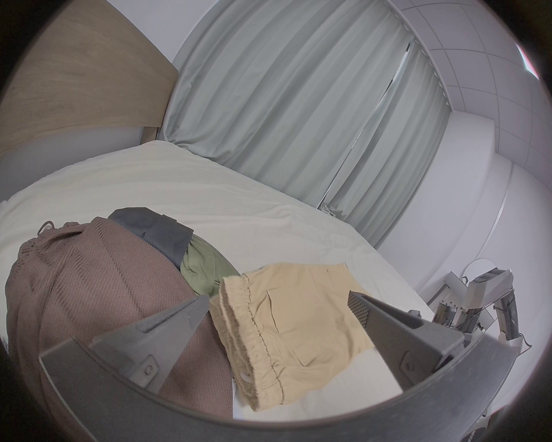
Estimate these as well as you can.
Relative to the camera, is the spot at pixel (386, 159) farther off than the spot at pixel (383, 264)?
Yes.
For the spot at pixel (214, 178) and the spot at pixel (283, 205), whose distance to the camera is larger?
spot at pixel (283, 205)
Depth to the spot at pixel (274, 203), please. Answer in millimeters. Roughly is fine.
820
State how much farther from the camera the spot at pixel (406, 161) is than the spot at pixel (379, 263). Answer in millimeters. Roughly is fine.
443
Based on this photo, what's the distance between the spot at pixel (274, 203) and the spot at pixel (406, 161) (millimeters)? Roughly is fine.
1733
